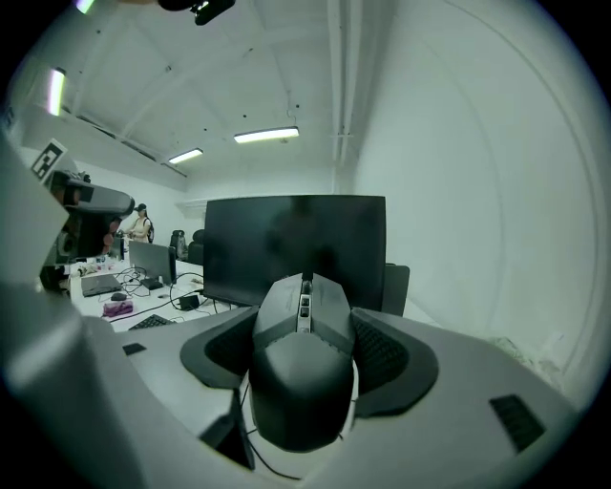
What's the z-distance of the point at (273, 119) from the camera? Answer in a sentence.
It's 2.328 m away.

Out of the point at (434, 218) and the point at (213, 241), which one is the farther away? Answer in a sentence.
I think the point at (434, 218).

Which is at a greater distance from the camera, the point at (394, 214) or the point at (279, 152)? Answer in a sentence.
The point at (279, 152) is the more distant one.

